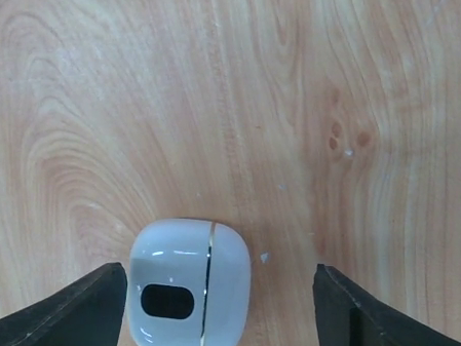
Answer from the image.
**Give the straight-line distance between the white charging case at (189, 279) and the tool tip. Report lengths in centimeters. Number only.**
0.9

